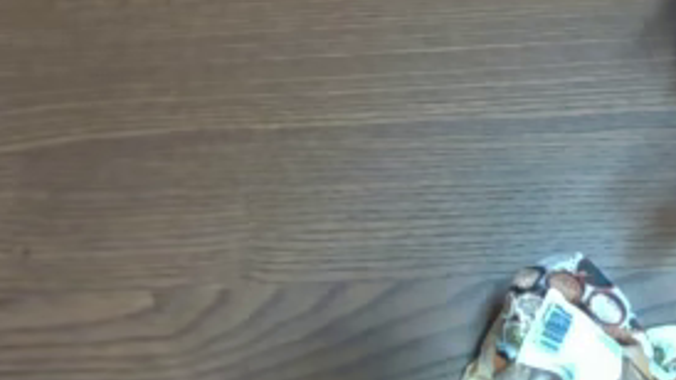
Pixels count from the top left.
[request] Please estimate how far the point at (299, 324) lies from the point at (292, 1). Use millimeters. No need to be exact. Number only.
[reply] 189
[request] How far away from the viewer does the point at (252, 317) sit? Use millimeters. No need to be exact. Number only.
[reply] 442
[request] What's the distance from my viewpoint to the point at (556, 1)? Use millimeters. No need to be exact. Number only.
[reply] 465
